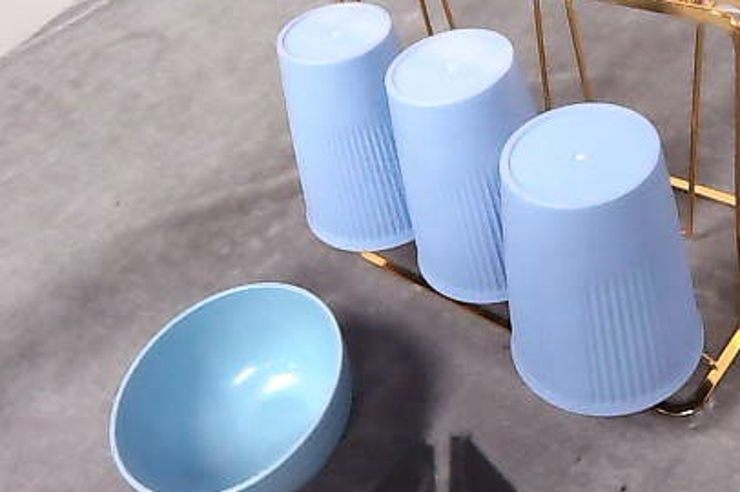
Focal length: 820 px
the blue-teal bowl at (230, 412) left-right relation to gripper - left
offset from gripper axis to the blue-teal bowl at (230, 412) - 4.3 inches to the left, 6.2 inches down
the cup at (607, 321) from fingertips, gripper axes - 2.4 inches to the right, 2.1 inches down, 6.6 inches forward
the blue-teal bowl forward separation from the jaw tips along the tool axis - 10.8 inches
